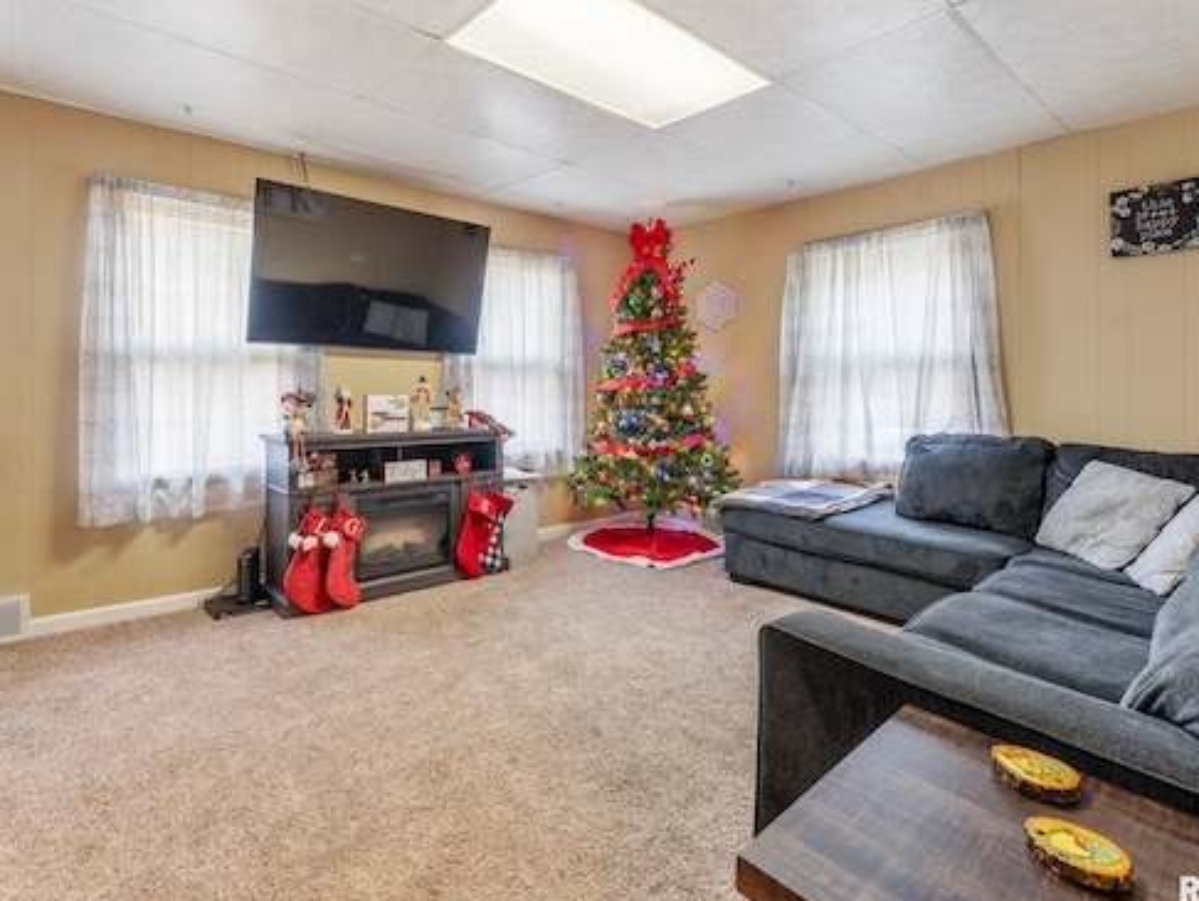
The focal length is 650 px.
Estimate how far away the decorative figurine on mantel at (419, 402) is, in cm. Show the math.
Edge pixels: (421, 375), (420, 430)
Actual size ≈ 34.0 cm
Size in pixels = sqrt((421 - 420)^2 + (430 - 375)^2) = 55 px
Depth = focal length * actual size / size in pixels = 650 * 34.0 / 55 = 401.8 cm
